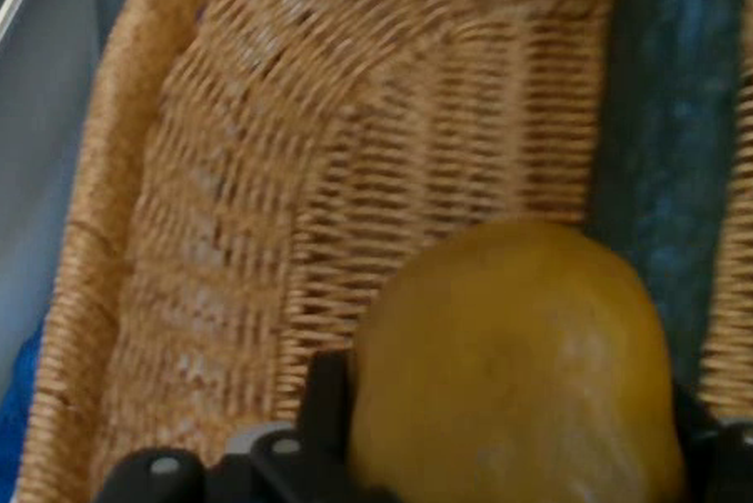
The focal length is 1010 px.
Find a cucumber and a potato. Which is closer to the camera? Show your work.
Cucumber: at (667, 74), depth ≈ 25.7 cm
Potato: at (516, 383), depth ≈ 14.3 cm
Comparison: 14.3 < 25.7
Closer to the camera: potato
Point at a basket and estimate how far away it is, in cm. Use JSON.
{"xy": [259, 157], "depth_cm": 32.8}
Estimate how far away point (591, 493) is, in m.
0.14
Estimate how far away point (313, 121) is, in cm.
33.8
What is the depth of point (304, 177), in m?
0.33
